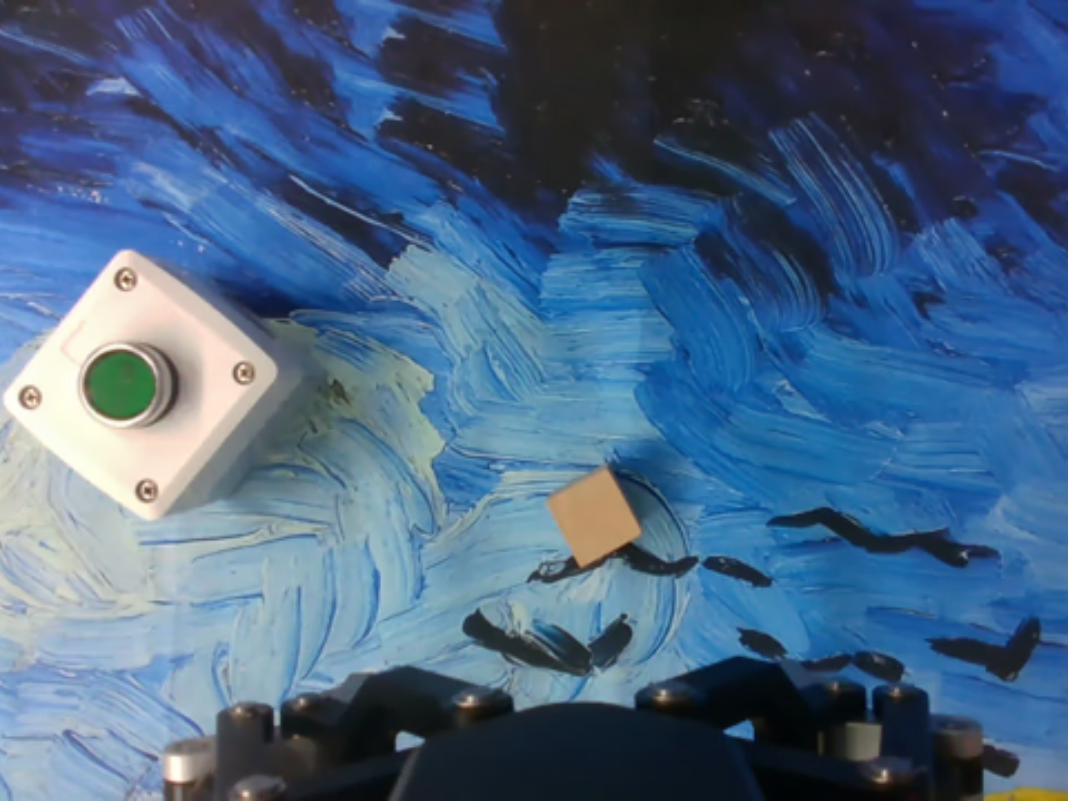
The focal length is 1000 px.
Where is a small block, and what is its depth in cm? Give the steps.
Location: (592, 512)
Opposite edges: (575, 484), (612, 550)
Apparent size = sqrt((612 - 575)^2 + (550 - 484)^2) = 76 px
Real size: about 3.0 cm
Depth = focal length * real size / apparent size = 1000 * 3.0 / 76 = 39.5 cm
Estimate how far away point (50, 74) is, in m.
0.417
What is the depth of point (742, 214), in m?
0.422
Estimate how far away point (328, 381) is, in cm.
41.9
